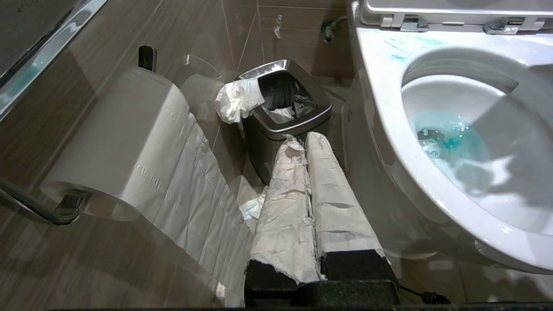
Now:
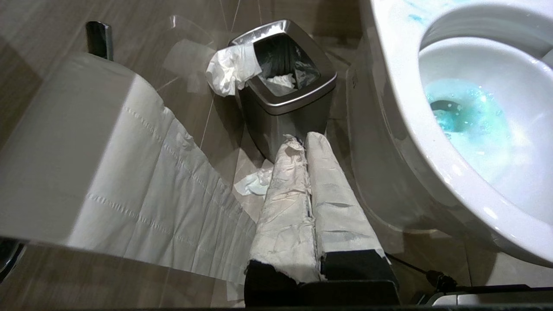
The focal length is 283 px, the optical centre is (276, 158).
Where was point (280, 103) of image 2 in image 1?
[280, 130]
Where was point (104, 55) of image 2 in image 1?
[151, 69]
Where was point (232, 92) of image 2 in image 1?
[237, 120]
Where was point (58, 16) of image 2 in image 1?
[110, 45]
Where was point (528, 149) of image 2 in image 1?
[505, 172]
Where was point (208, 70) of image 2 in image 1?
[217, 99]
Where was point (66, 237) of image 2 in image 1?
[120, 193]
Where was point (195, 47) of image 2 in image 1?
[205, 80]
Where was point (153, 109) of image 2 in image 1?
[182, 111]
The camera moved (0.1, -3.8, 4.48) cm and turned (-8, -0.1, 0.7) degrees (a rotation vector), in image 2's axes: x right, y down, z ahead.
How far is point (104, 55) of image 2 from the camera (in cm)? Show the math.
Match in image 1: (151, 69)
Lens distortion: small
With the camera's turn undone = (151, 69) rotated by (8, 0.1, -0.7) degrees = (143, 25)
Shift in x = 143 - 104 = 39 px
Pixels from centre = 143 - 276 = -133 px
Depth = (focal length × move right - pixels from centre × move ahead) / shift = (283 × 0.1 - (-133) × 4.48) / 39 = (28.3 - (-595.84)) / 39 = 624.14 / 39 = 16.0 cm
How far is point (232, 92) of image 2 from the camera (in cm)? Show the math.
Match in image 1: (237, 120)
Lens distortion: small
With the camera's turn undone = (237, 120) rotated by (8, 0.1, -0.7) degrees = (236, 79)
Shift in y = 79 - 92 = -13 px
Pixels from centre = 79 - 158 = -79 px
Depth = (focal length × move down - pixels from centre × move ahead) / shift = (283 × (-3.8) - (-79) × 4.48) / (-13) = (-1075.4 - (-353.92)) / (-13) = -721.48 / (-13) = 55.5 cm
